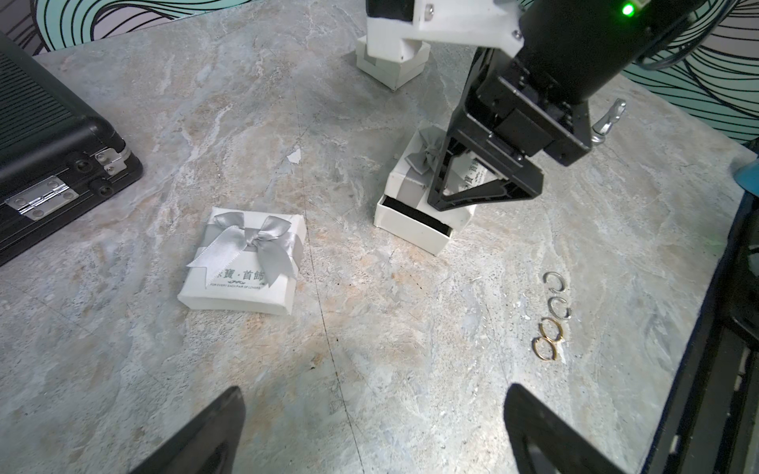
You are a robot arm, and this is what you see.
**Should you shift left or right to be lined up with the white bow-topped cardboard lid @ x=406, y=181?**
Right.

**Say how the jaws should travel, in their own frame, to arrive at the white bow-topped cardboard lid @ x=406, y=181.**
0.027 metres right; 0.029 metres up; 0.162 metres forward.

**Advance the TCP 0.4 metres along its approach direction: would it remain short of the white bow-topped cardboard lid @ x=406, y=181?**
No.

